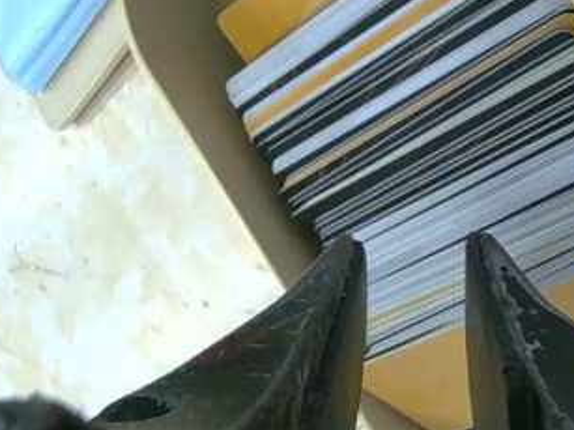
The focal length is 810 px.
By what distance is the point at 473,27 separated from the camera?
16.1cm

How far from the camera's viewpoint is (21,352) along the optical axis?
1.139ft

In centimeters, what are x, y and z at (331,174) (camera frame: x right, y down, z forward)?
(1.1, -0.9, 18.8)

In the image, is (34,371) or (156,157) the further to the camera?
(34,371)

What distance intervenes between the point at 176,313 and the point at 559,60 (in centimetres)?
17.8

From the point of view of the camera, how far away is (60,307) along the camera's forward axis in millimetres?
326

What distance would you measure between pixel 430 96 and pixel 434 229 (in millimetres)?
29

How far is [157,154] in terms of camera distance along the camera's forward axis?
27.5cm

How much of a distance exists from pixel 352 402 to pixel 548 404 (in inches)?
2.58

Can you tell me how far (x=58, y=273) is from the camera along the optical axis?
0.321 metres

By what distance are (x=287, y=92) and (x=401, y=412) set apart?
0.263ft

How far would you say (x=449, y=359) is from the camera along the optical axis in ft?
0.596

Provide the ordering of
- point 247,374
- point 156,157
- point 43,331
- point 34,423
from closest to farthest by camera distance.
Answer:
point 34,423 < point 247,374 < point 156,157 < point 43,331

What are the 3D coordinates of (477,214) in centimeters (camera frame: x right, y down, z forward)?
(4.0, 0.0, 16.8)

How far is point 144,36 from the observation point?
0.194 m

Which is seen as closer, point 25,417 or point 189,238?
point 25,417

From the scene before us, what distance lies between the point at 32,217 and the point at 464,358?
0.194 metres

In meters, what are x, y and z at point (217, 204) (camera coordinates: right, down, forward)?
(-0.021, -0.004, 0.267)

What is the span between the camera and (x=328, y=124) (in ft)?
0.609

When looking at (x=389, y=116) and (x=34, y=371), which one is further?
(x=34, y=371)

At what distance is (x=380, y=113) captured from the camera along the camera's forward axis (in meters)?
0.177

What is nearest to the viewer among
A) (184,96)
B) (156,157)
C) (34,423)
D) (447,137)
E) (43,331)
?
(34,423)

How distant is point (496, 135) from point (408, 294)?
0.137 ft
